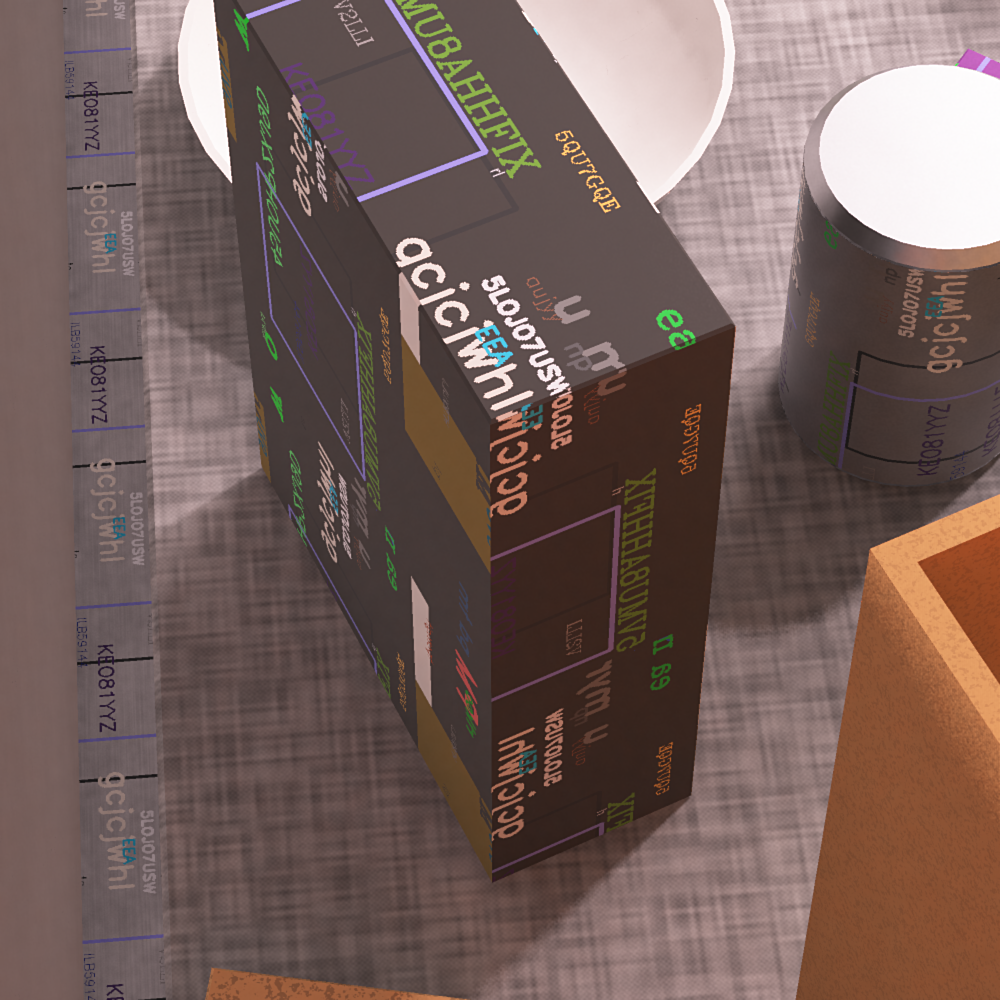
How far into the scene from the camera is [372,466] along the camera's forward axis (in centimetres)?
84.6

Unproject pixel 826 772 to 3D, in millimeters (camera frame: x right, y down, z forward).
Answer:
(91, 76, 922)

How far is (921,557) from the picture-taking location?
2.291ft

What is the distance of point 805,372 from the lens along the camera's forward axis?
3.138ft

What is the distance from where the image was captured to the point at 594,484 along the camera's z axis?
76.5 cm

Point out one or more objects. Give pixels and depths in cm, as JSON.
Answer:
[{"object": "box", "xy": [482, 401], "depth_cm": 72.8}]

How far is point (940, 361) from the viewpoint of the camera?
3.023 feet

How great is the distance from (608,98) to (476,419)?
0.341m

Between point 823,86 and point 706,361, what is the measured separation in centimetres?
34.0

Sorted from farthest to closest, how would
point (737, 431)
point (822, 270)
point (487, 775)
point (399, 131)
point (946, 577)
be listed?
point (737, 431), point (822, 270), point (487, 775), point (399, 131), point (946, 577)

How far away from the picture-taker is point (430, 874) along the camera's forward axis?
903 millimetres

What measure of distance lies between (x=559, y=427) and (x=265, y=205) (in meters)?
0.143

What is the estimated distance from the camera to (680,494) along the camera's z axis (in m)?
0.787

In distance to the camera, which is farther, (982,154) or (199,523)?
(199,523)

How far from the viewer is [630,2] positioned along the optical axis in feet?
3.478

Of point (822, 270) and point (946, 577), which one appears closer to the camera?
point (946, 577)

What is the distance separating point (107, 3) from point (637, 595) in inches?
64.12

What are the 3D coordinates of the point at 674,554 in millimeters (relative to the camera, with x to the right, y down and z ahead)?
(43, 13, 808)
